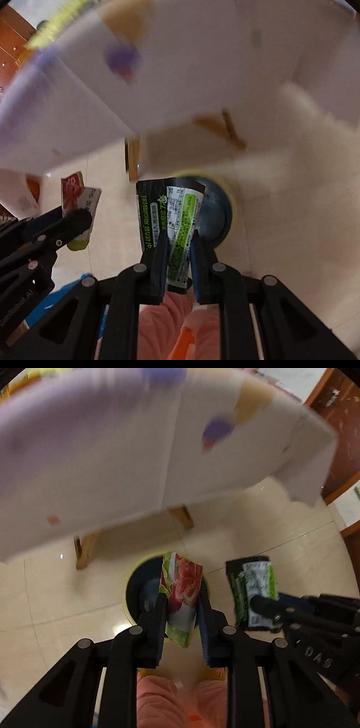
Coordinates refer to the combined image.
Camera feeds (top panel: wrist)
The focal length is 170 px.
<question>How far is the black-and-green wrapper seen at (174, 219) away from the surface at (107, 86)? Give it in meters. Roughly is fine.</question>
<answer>0.14 meters.</answer>
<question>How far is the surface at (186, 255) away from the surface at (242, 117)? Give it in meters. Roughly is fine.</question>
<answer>0.64 meters.</answer>
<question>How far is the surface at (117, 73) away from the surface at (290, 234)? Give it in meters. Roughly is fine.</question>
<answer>0.64 meters.</answer>
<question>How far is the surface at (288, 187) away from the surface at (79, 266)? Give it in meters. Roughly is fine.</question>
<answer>1.01 meters.</answer>
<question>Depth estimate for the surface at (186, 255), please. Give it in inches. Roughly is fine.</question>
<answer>4 inches.</answer>
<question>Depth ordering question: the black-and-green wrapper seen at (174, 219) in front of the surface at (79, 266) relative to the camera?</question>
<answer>Yep.</answer>
